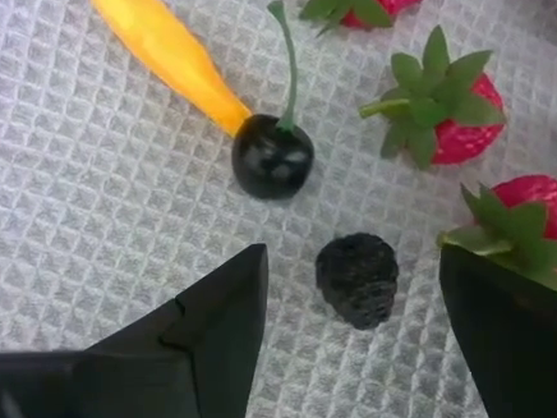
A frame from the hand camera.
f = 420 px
Input: What gripper opening do I need for the blackberry?
A: 2.2 cm B: 4.2 cm
Output: A
Input: how far apart the cherry at pixel (272, 157) and the blackberry at pixel (357, 279)
A: 4.0 cm B: 2.5 cm
Output: A
